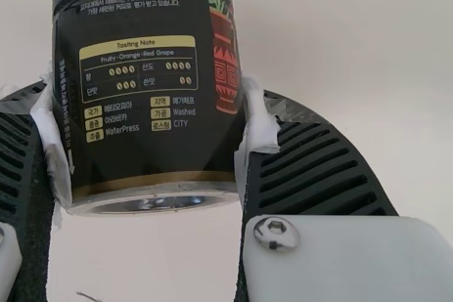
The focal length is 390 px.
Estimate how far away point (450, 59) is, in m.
0.20
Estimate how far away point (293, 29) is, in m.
0.23
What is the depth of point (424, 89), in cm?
19.7
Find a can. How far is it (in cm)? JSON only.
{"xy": [148, 108], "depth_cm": 9.6}
